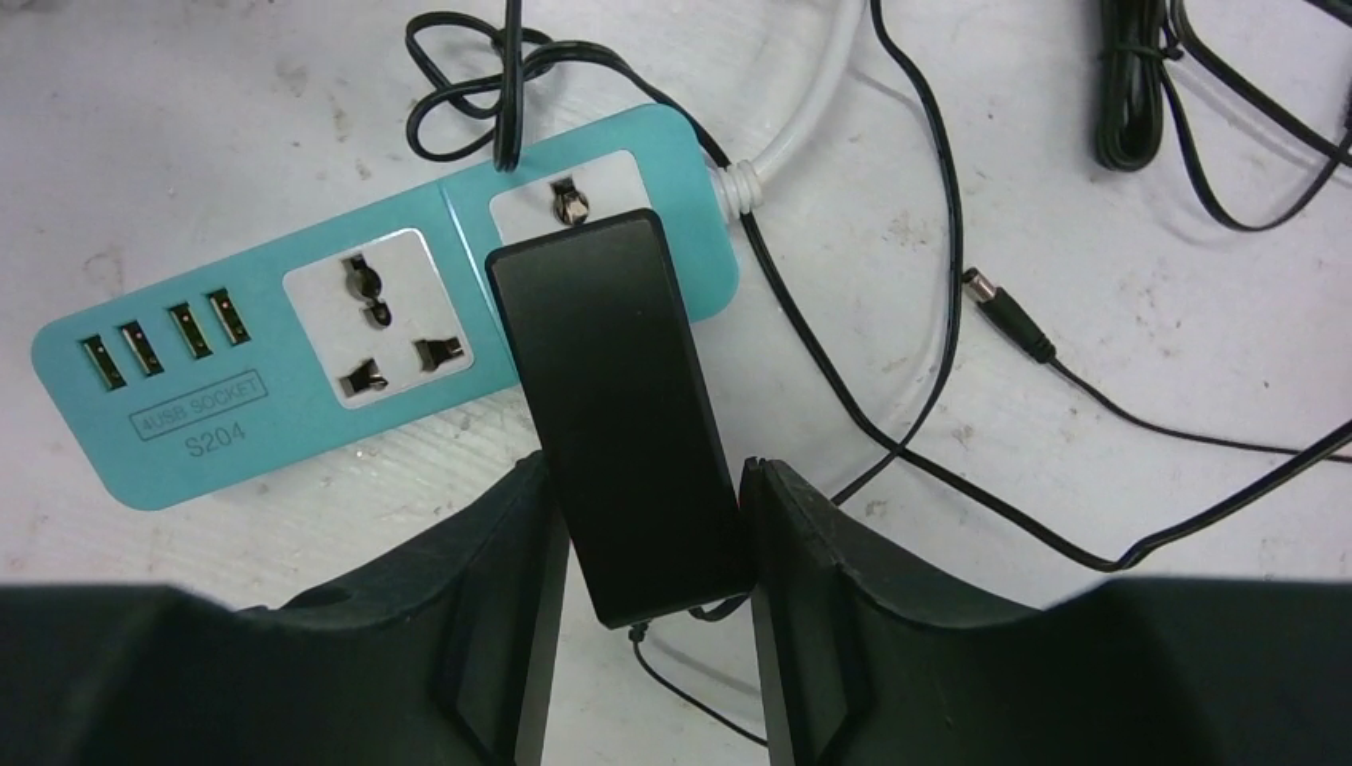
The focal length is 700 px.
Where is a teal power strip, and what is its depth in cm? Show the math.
Pixel: (209, 382)
Opposite edges: (351, 213), (422, 415)
Apparent size = sqrt((422 - 351)**2 + (415 - 213)**2) = 214 px
Physical size ~ 4.9 cm
Distance = focal length * physical size / apparent size = 700 * 4.9 / 214 = 16.0 cm
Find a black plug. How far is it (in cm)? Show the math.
Pixel: (997, 304)
Opposite edges: (964, 272), (1051, 359)
Apparent size = sqrt((1051 - 964)**2 + (359 - 272)**2) = 123 px
Physical size ~ 3.6 cm
Distance = focal length * physical size / apparent size = 700 * 3.6 / 123 = 20.5 cm
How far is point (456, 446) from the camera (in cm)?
19.7
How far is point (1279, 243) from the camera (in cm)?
20.3
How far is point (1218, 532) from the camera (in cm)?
21.3
